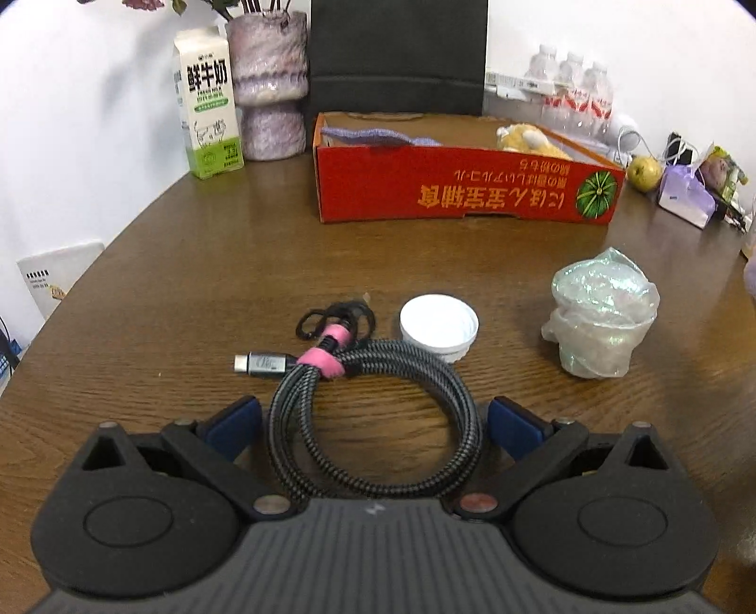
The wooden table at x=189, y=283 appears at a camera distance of 24.3 cm.
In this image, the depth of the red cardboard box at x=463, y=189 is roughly 29.9 cm.
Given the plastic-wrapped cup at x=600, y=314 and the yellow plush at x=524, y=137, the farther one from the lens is the yellow plush.
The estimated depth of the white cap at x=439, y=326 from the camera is 18.1 cm.
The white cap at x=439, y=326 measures 4.3 cm across.
